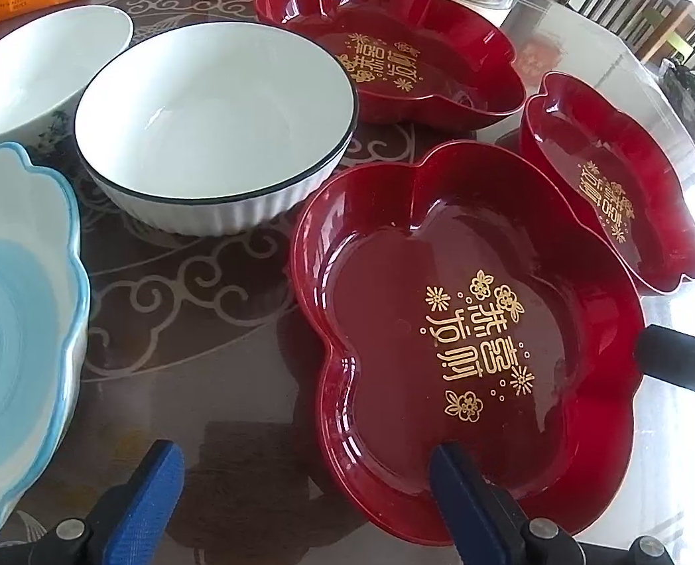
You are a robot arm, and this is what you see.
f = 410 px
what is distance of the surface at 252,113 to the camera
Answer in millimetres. Approximately 178 millimetres.
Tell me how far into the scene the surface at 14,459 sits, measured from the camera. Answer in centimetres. Approximately 11.3 centimetres.
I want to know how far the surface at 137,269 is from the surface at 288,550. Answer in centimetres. Approximately 13.9 centimetres.
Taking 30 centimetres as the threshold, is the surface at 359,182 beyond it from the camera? No.
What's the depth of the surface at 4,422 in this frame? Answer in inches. Approximately 4.7 inches.
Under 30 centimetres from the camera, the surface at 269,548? Yes.
